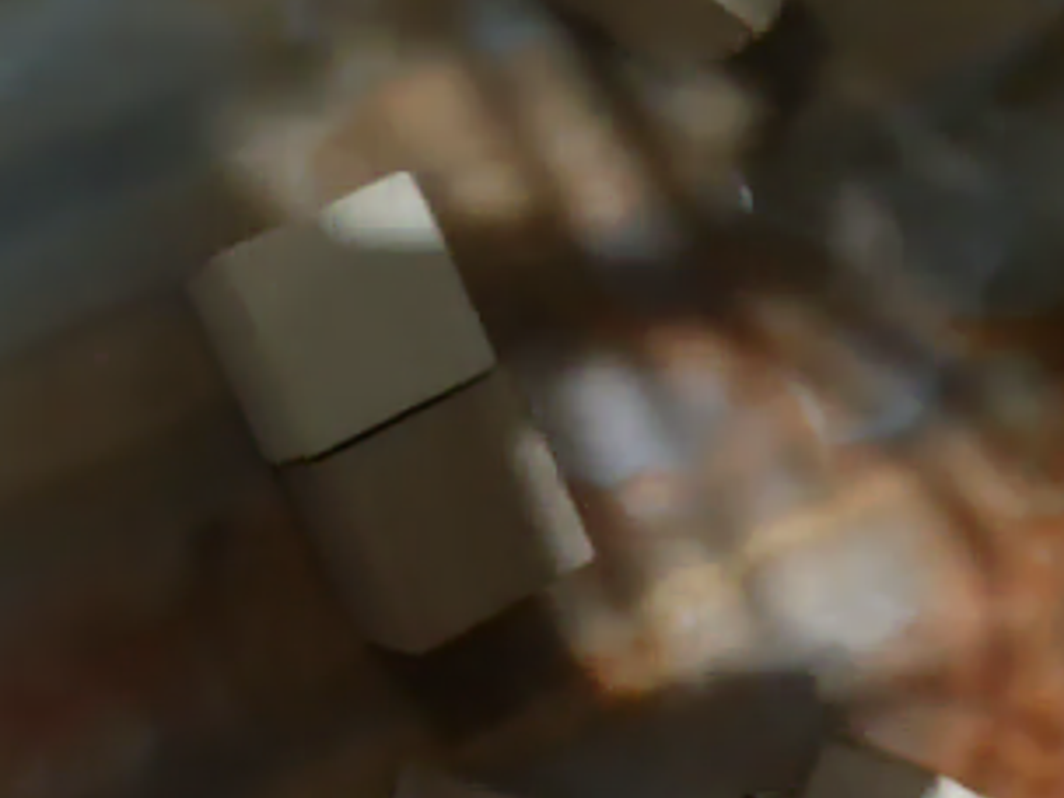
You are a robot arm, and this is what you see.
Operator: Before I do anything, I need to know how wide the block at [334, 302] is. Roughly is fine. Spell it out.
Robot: four centimetres
